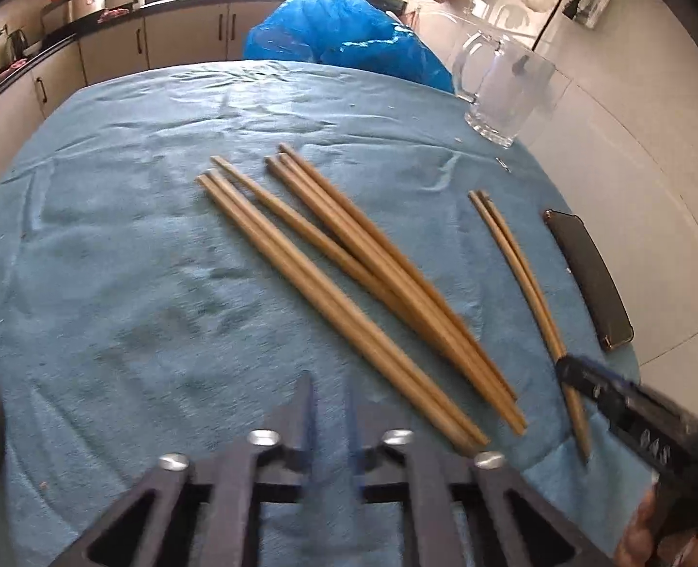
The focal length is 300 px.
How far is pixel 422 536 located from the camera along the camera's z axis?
0.139ft

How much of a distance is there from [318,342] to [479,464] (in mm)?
94

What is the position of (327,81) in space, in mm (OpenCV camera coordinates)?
(-23, -254, 310)

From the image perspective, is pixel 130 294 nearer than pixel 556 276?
Yes

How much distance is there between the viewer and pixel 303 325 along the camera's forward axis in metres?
0.143

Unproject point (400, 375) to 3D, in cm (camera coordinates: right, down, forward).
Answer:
(2.5, 4.4, 13.6)

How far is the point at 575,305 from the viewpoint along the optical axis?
212 millimetres

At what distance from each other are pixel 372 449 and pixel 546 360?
165 mm

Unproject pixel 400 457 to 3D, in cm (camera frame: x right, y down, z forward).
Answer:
(1.5, 4.7, 7.1)

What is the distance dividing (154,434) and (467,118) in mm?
466

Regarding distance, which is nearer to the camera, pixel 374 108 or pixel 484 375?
pixel 484 375

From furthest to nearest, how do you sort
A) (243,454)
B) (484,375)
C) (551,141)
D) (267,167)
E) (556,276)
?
(551,141) > (556,276) > (267,167) > (484,375) > (243,454)

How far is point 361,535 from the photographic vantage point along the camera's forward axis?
0.315ft

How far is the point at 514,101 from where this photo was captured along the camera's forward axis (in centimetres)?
29.2

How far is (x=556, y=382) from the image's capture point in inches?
6.46

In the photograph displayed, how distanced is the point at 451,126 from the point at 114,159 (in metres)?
0.363

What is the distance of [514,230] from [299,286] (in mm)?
199

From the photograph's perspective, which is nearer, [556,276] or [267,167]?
[267,167]

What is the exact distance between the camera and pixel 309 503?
0.100m

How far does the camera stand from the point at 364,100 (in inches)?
11.79

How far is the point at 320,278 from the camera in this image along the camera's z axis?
152mm

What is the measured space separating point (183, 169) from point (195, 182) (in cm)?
2.0

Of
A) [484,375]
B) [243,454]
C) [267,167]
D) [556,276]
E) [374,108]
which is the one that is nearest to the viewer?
[243,454]
